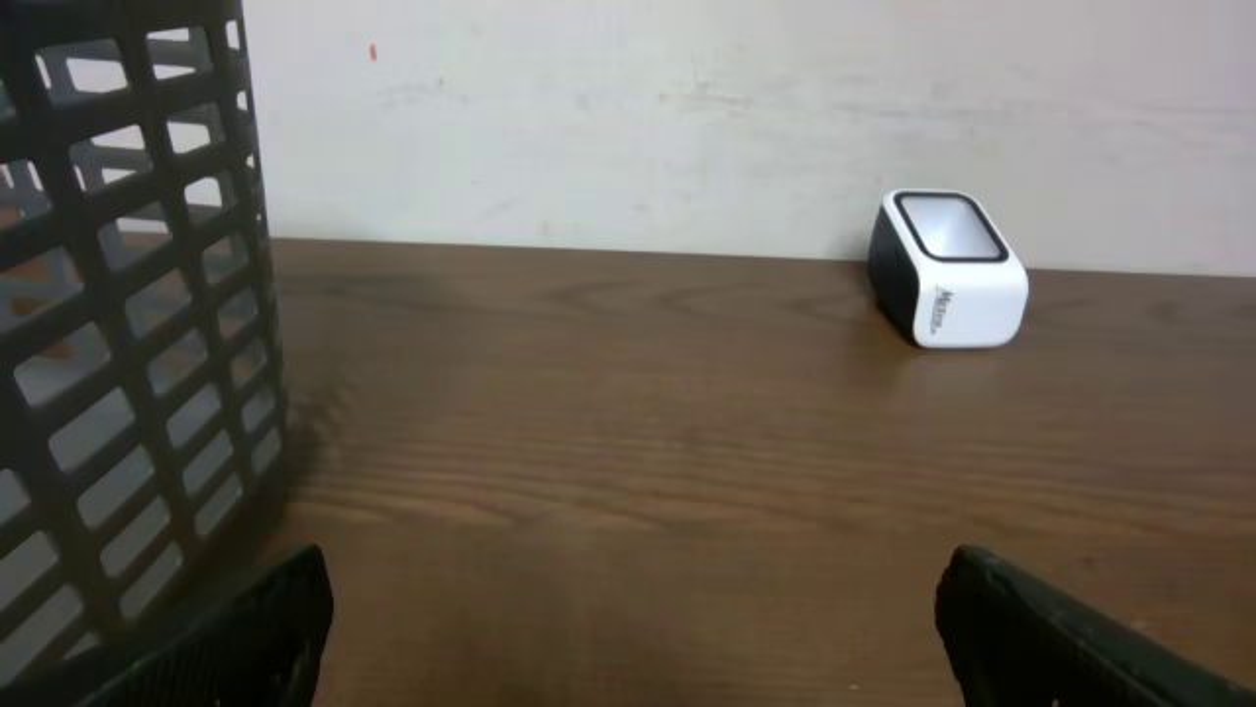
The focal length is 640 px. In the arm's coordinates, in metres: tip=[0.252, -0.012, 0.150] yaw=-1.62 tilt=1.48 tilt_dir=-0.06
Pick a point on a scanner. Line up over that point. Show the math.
Scanner: at (960, 309)
Going straight down, the gripper lands: below the image
Offset right in the image ~ 0.245 m
Offset up in the image ~ 0.345 m
Image right, in the arm's axes = (cos(yaw), sin(yaw)) = (cos(-1.62), sin(-1.62)) = (-0.049, -0.999)
Image up, in the arm's axes = (-sin(yaw), cos(yaw)) = (0.999, -0.049)
Move = offset right * image right + offset up * image up = 0.245 * (-0.049, -0.999) + 0.345 * (0.999, -0.049) = (0.333, -0.262) m
Goal = tip + move = (0.252, -0.012) + (0.333, -0.262) = (0.585, -0.274) m
Length of the move = sqrt(0.333**2 + (-0.262)**2) = 0.424 m
Lined up before the move (within 0.02 m)? 0.424 >= 0.02, so no
